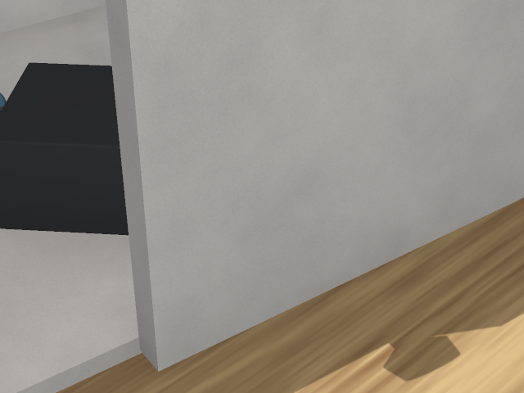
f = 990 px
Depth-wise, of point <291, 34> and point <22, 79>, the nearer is point <291, 34>.
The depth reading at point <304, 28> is 331 millimetres.
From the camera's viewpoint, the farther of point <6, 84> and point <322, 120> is point <6, 84>.
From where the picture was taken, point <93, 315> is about 390 millimetres away.
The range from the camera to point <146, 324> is 366 millimetres.
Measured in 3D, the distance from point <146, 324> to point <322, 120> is 99 millimetres.
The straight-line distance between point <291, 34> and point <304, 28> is 5 millimetres.
